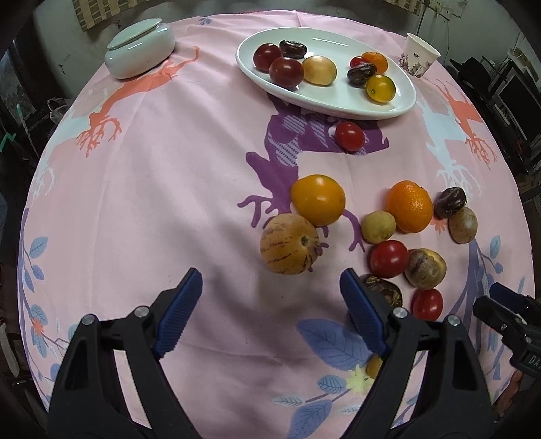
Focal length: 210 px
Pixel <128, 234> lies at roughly 15.6 cm from the camera.
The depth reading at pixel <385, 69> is 23.0 cm.
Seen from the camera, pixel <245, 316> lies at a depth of 14.0 cm.
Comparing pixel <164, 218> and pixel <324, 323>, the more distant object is pixel <164, 218>.
